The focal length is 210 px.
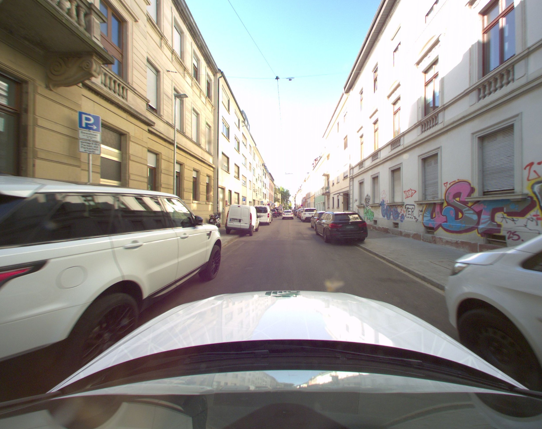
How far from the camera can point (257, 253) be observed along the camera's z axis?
748 centimetres

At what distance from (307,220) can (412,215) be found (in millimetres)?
16658

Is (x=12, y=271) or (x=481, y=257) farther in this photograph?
(x=481, y=257)

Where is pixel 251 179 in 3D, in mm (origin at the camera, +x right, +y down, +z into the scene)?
(-3100, -5800, 35859)

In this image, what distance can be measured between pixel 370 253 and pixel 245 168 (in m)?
25.1

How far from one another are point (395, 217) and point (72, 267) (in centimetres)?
1280

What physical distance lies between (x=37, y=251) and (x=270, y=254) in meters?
6.14

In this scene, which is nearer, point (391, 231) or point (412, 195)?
point (412, 195)

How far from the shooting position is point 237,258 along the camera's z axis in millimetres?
6964

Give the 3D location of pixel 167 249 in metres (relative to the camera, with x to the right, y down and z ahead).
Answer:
(-1.39, 0.46, 2.95)

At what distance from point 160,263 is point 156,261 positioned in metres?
0.07

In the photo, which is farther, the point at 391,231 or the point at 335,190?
the point at 335,190

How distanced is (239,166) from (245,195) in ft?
12.5

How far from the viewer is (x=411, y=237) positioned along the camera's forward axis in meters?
9.83

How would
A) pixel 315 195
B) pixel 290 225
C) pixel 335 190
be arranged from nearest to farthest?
pixel 290 225 < pixel 335 190 < pixel 315 195

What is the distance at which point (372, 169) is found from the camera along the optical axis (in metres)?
14.5

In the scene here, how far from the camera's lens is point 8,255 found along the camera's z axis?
144 centimetres

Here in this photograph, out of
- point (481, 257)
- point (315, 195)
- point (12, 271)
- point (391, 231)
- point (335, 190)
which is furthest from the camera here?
point (315, 195)

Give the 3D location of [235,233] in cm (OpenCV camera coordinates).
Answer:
(-212, 114, 1293)

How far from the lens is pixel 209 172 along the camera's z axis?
16.5 meters

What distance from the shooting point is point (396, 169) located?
1152cm

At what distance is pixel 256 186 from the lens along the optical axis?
40661 mm

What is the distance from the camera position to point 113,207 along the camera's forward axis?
7.43 ft
